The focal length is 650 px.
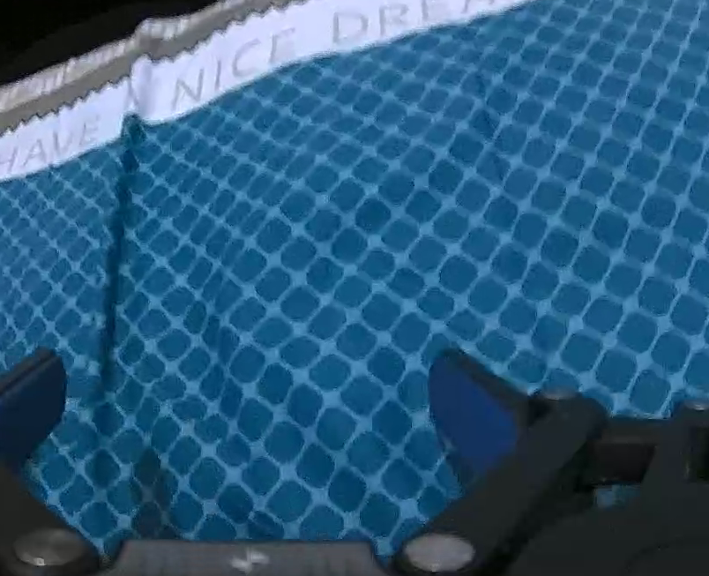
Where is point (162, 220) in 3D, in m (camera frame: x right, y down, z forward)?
(-0.070, -0.024, 0.233)

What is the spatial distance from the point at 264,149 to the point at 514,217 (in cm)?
9.4

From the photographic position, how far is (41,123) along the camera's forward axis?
11.62 inches

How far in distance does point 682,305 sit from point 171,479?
0.151m

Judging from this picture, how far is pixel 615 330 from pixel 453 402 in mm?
66

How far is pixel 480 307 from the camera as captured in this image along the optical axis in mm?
180

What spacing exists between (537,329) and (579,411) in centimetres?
8.2

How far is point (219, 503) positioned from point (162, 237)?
10.1cm

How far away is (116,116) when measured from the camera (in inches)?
10.83

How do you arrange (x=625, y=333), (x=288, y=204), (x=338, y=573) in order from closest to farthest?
(x=338, y=573), (x=625, y=333), (x=288, y=204)

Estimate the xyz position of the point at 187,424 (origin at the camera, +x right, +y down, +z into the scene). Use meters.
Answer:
(-0.049, 0.042, 0.191)

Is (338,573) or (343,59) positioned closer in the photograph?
(338,573)

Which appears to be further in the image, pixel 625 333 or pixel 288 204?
pixel 288 204

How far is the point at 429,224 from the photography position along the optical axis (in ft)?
0.645

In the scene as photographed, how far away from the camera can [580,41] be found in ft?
0.699

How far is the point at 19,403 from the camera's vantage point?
10.1 cm

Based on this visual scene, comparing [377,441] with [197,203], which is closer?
[377,441]

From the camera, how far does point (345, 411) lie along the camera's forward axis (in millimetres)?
178

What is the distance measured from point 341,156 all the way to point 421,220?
0.039 m

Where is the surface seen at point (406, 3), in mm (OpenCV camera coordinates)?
(24, -115, 252)

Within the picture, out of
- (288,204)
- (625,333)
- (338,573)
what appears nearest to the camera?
(338,573)

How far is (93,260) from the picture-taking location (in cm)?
23.3

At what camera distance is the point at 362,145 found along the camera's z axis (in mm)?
217
